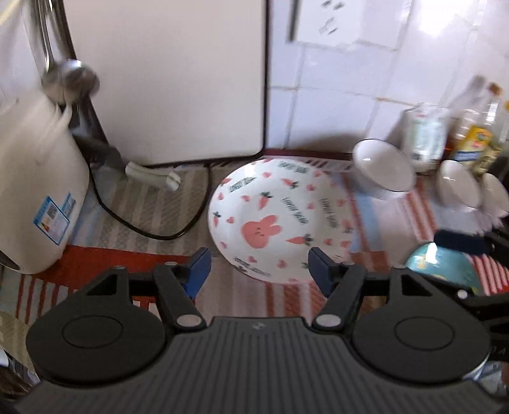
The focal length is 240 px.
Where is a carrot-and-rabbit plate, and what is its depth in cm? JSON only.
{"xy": [274, 209], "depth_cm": 35.0}
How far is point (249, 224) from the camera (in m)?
0.33
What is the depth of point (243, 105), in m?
0.32
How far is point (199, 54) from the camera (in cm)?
25.6
